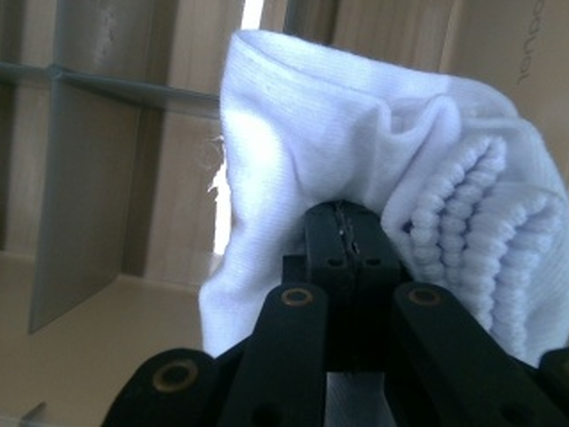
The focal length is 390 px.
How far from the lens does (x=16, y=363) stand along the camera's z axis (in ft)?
0.324

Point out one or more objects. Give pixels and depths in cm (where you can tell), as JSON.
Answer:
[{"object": "white sock", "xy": [383, 178]}, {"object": "translucent bin", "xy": [98, 134], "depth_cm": 12.4}]

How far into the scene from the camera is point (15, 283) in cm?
14.0

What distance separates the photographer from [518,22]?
96 mm

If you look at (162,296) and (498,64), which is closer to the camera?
(498,64)

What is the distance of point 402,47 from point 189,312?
12.5 cm

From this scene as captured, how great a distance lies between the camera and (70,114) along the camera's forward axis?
0.356ft

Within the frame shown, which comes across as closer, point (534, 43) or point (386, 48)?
point (534, 43)

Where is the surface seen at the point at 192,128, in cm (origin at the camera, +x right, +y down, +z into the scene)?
(-3.5, -3.2, 14.8)

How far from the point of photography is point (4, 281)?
0.140 metres

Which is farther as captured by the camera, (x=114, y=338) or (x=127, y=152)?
(x=127, y=152)

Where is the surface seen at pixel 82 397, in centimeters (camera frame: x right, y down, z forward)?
(-4.7, 4.3, 9.1)

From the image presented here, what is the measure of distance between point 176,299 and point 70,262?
41mm

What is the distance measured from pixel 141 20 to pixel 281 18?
0.049m

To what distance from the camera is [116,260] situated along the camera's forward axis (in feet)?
0.499

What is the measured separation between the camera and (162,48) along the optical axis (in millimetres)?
145

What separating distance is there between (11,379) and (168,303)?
2.26 inches

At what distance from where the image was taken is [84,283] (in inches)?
5.24
